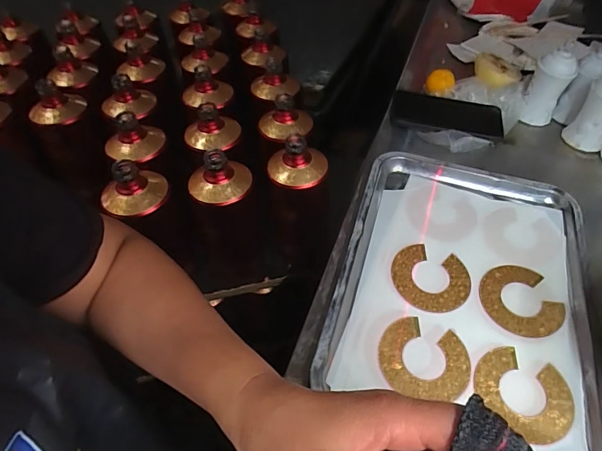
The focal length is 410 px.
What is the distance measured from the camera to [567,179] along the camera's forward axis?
558mm

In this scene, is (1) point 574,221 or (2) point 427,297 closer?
(2) point 427,297

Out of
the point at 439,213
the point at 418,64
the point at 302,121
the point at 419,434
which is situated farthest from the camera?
the point at 418,64

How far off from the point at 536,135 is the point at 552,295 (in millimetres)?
303

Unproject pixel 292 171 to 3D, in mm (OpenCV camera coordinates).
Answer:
(-9, -64, 498)

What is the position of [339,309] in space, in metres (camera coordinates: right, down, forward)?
(0.038, 0.081, 0.394)

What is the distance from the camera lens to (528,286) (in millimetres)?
425

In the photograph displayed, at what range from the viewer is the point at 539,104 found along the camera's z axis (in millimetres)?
612

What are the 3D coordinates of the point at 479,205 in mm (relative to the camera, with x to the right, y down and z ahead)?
(226, -25, 504)

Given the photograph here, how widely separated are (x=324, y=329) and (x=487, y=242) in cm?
22.5

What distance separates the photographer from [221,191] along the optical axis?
1.593ft

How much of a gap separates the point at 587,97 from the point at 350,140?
1.109 metres

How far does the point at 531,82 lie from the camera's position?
595 mm

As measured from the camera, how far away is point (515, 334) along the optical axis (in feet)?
1.294

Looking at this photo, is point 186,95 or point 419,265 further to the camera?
point 186,95

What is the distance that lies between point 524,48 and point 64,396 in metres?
0.893

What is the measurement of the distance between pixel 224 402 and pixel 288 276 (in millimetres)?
385

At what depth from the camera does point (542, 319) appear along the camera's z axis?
401 mm

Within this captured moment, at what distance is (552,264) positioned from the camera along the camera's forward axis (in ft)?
1.444

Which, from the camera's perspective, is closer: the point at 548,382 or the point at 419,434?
the point at 419,434

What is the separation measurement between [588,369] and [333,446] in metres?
0.302

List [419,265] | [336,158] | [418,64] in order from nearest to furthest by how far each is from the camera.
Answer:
[419,265] → [418,64] → [336,158]

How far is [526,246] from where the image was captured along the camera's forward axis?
0.458 m
